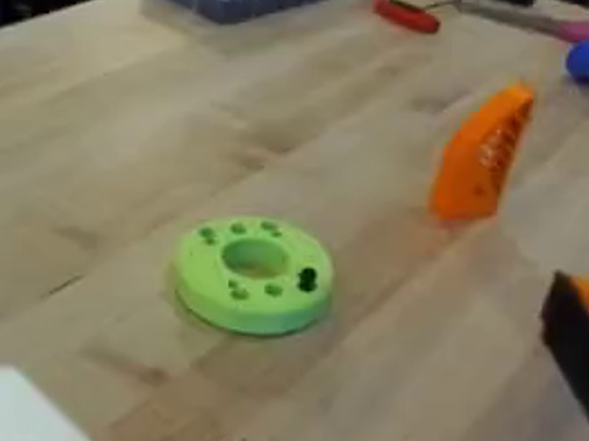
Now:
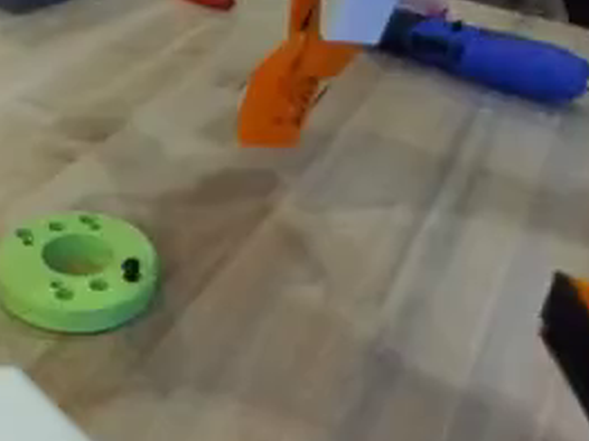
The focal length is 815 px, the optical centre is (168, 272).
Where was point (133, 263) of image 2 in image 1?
[309, 273]
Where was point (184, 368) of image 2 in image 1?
[350, 382]
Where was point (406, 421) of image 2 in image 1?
out of view
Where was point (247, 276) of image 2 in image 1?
[424, 301]
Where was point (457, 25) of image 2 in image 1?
out of view
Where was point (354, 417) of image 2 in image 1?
out of view
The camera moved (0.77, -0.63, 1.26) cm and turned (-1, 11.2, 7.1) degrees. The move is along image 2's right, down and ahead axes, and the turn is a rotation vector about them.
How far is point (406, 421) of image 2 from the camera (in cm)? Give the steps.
Match in image 1: out of view, so can't triangulate
Depth by eye ≈ 39.3 cm
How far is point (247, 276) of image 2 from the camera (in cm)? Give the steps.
Match in image 1: (424, 301)
Lens distortion: small
With the camera's turn undone = (424, 301) rotated by (1, -11.2, -7.1) degrees = (258, 265)
Shift in x = 258 - 247 = 11 px
Pixels from centre = 258 - 168 = 90 px
Depth = (focal length × move right - pixels from centre × move ahead) / shift = (815 × 0.77 - 90 × 1.26) / 11 = (627.55 - 113.4) / 11 = 514.15 / 11 = 46.7 cm
